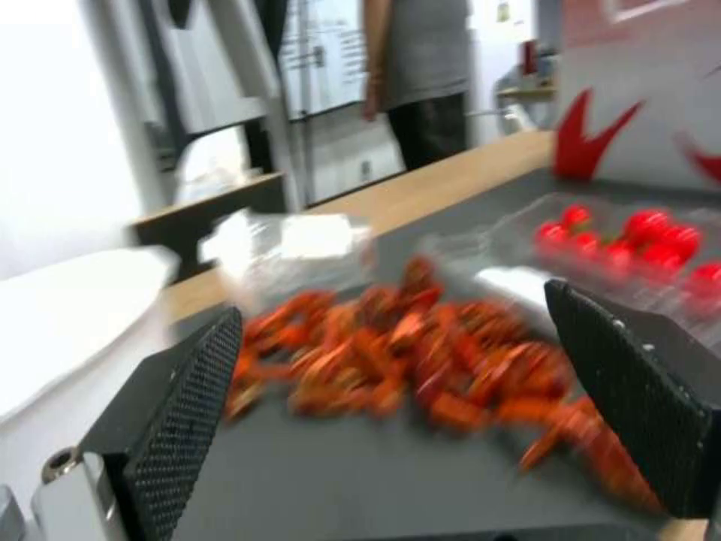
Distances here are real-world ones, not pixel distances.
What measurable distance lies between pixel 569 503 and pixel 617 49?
46.5 cm

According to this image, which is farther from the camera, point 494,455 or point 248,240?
point 248,240

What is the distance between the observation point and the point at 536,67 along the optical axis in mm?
1451

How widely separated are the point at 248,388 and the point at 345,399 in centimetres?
8.6

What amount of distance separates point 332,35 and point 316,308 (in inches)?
97.73

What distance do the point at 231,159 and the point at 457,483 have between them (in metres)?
0.521

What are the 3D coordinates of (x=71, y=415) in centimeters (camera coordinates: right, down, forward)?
(-14.9, 5.5, 18.8)

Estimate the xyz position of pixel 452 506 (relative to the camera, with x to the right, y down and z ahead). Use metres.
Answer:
(0.053, 0.100, 0.207)

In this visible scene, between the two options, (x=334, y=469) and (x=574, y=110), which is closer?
(x=334, y=469)

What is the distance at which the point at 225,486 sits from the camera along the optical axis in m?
0.242

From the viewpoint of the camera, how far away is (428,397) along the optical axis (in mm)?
254

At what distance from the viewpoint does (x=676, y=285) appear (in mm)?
285

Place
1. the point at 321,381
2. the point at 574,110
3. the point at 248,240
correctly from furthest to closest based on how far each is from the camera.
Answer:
the point at 574,110
the point at 248,240
the point at 321,381

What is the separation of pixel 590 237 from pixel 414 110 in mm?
939

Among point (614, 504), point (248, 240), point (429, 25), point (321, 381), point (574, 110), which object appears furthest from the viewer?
point (429, 25)

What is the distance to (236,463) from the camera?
25.7 centimetres

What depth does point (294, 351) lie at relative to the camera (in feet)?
1.099

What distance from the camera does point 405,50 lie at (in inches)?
43.96

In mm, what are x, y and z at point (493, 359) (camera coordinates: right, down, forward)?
(95, 46, 258)

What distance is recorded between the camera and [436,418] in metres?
0.254

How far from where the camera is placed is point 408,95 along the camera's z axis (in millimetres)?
1156

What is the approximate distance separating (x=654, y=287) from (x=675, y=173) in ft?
0.785
